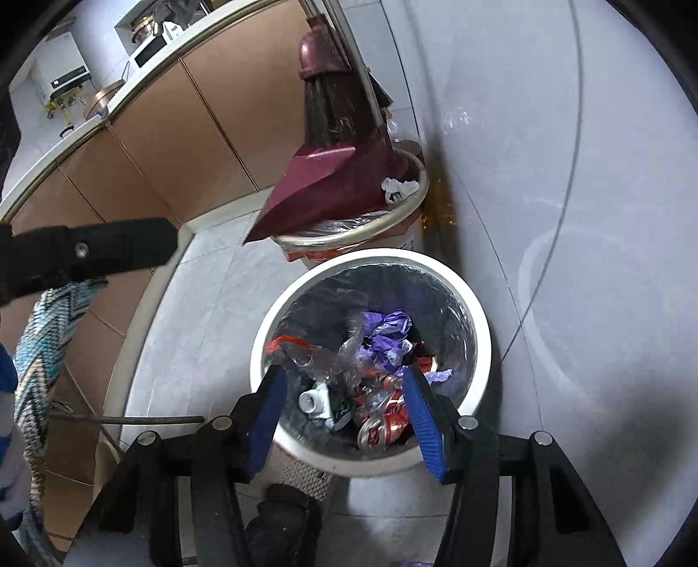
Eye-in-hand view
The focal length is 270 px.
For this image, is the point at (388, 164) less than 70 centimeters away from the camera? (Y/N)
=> Y
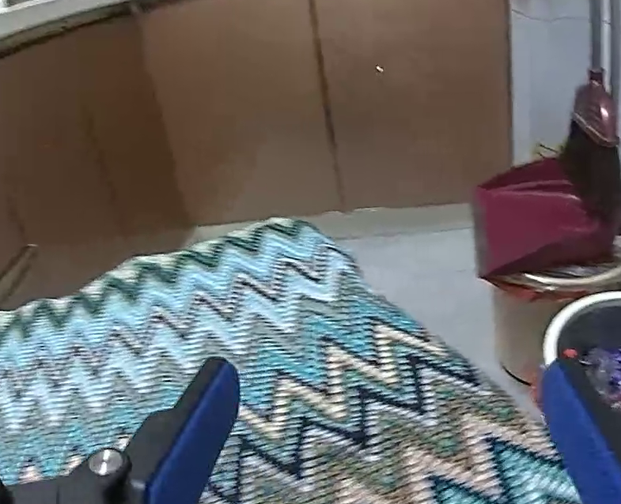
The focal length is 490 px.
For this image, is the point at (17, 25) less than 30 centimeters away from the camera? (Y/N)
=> N
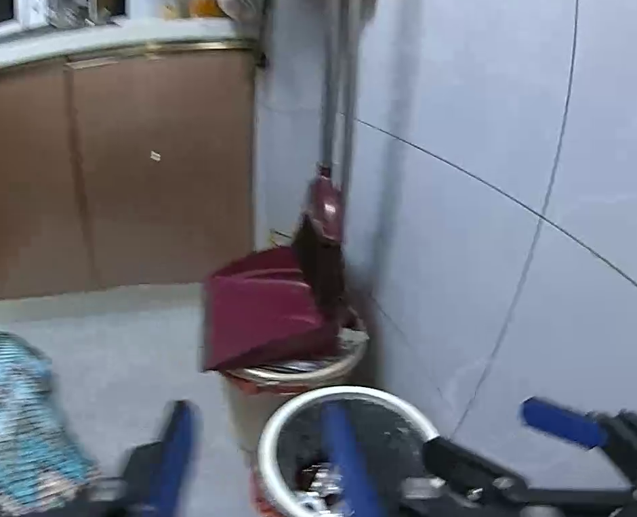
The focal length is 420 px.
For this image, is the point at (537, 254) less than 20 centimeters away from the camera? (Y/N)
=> N
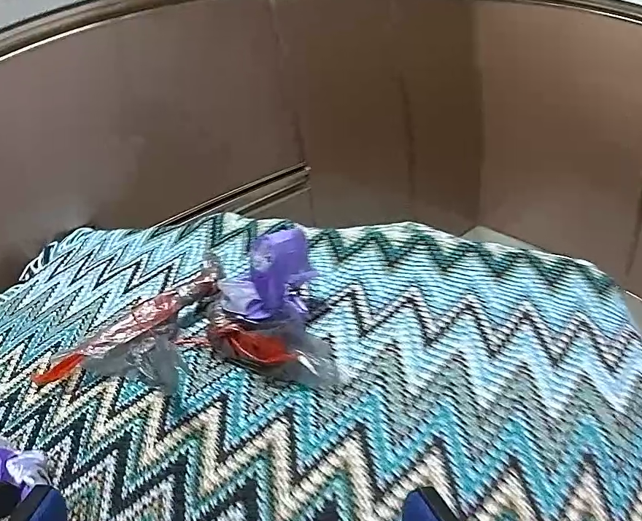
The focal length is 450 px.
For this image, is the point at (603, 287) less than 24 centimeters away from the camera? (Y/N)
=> N
